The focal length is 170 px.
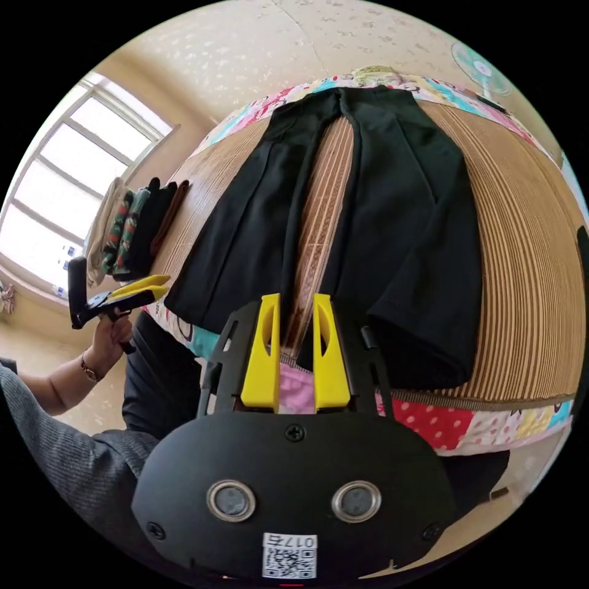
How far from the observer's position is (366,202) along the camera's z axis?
16.8 centimetres

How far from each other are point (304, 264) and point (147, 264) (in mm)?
498

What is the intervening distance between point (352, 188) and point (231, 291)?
203 mm

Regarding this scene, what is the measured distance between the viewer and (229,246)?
244 millimetres

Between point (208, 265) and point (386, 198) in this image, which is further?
point (208, 265)

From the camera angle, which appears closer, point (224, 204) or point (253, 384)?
point (253, 384)

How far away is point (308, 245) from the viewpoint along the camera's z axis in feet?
0.641

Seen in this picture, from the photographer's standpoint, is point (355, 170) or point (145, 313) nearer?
point (355, 170)

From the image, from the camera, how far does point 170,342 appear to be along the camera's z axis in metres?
0.378

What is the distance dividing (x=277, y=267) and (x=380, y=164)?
7.89 inches

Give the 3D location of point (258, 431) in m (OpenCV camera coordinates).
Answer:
(-0.010, 0.041, 0.044)

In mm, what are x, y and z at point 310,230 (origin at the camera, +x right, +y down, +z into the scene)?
(22, -84, 200)

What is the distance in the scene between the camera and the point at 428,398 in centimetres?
10.4

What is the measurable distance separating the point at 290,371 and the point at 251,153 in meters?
0.496

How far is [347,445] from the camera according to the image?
0.039 meters

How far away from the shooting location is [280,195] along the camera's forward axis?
229 millimetres

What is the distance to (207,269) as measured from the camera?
0.254 meters

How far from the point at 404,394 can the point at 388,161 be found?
0.278m

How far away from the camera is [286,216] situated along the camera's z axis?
0.699 ft

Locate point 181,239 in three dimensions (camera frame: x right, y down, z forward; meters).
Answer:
(-0.265, -0.144, 0.349)

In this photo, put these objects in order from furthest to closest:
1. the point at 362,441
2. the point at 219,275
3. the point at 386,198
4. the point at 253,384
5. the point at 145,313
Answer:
the point at 145,313
the point at 219,275
the point at 386,198
the point at 253,384
the point at 362,441

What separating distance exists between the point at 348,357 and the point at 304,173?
0.876 feet

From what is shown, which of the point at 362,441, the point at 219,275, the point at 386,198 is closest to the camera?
the point at 362,441
